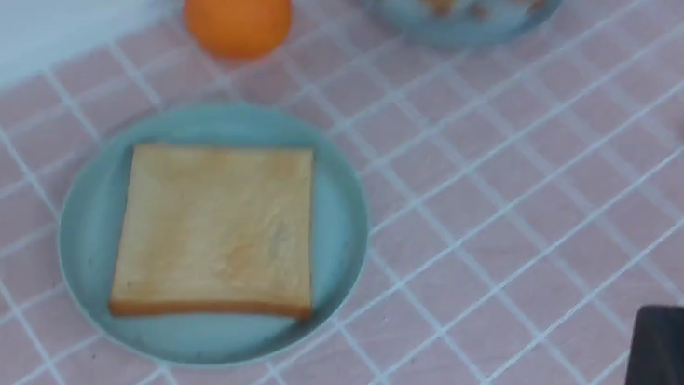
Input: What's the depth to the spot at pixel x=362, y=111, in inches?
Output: 23.9 inches
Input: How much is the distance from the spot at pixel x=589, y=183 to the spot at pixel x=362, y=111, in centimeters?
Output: 16.8 centimeters
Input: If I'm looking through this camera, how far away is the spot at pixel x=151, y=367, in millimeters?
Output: 487 millimeters
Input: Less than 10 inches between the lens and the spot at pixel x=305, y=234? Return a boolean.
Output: false
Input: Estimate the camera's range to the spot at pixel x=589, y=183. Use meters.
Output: 0.589 meters
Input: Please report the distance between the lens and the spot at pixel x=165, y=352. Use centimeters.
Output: 48.9 centimeters
